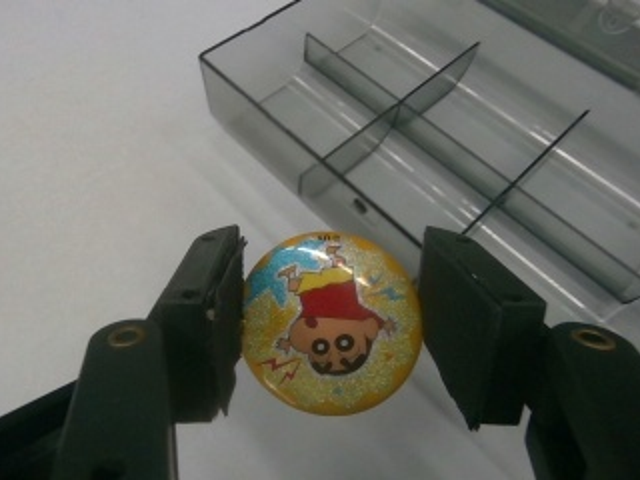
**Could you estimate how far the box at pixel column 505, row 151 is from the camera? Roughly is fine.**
9 inches.

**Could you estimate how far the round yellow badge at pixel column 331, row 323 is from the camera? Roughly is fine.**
3 inches.

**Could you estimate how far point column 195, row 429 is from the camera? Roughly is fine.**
6 inches.

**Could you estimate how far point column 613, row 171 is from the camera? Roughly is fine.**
8 inches.

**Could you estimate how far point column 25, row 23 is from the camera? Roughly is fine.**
9 inches.

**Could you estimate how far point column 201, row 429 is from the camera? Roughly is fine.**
6 inches.

